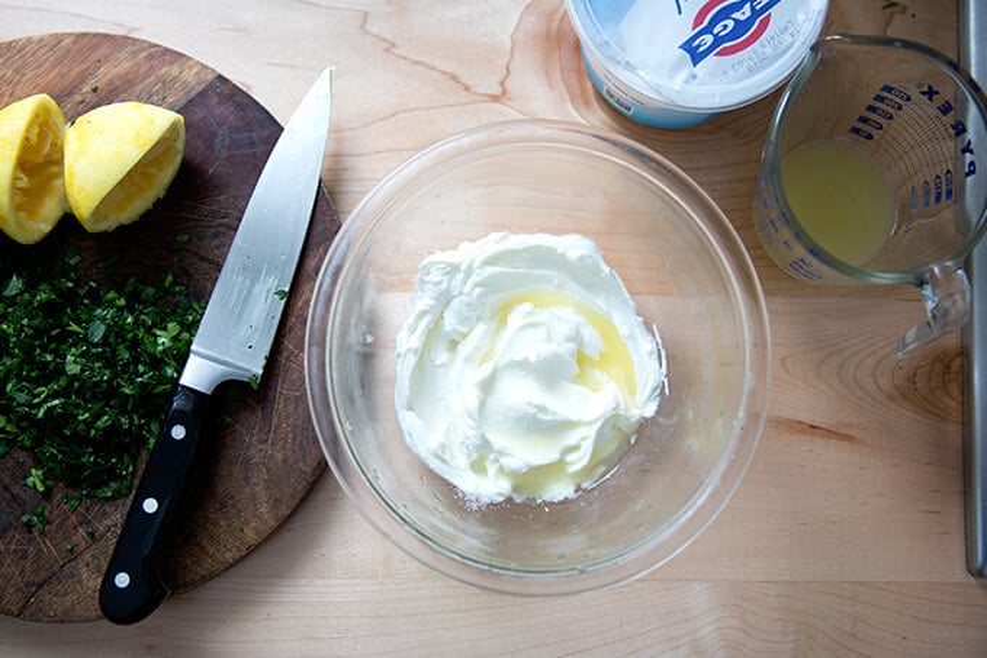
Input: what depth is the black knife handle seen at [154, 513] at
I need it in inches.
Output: 19.4 inches
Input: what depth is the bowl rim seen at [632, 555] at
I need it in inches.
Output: 19.2 inches
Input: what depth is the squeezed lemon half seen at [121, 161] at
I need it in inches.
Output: 19.4 inches
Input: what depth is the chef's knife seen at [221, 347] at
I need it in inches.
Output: 20.1 inches
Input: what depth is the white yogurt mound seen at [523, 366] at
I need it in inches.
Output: 19.6 inches
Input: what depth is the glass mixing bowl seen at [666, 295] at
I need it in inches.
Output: 20.8 inches
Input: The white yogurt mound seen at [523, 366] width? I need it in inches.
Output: 4.9 inches
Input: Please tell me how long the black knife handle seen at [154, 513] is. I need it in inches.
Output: 4.3 inches
